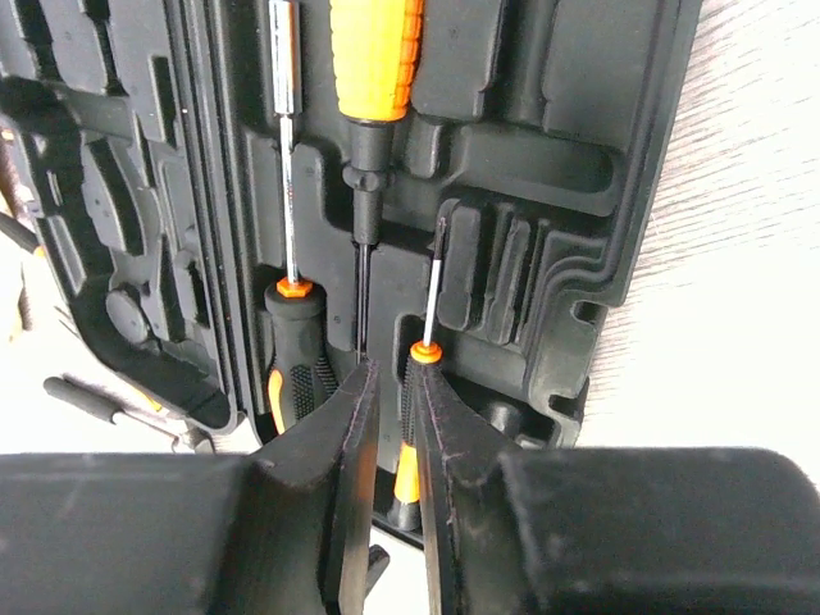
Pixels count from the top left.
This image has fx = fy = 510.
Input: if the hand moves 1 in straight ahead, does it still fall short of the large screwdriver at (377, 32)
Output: Yes.
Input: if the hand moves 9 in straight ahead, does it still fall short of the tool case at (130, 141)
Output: No.
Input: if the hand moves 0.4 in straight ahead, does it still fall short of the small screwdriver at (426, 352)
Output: Yes.
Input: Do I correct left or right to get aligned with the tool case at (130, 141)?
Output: left
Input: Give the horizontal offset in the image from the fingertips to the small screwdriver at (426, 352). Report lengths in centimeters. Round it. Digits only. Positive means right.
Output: +1
